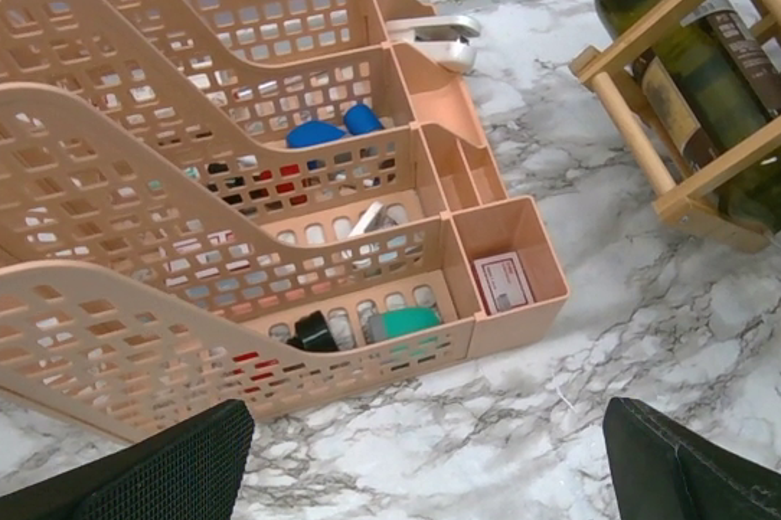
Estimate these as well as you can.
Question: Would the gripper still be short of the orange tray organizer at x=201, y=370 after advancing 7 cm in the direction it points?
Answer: yep

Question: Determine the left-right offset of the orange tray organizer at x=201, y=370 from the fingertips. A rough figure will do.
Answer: left 0.14 m

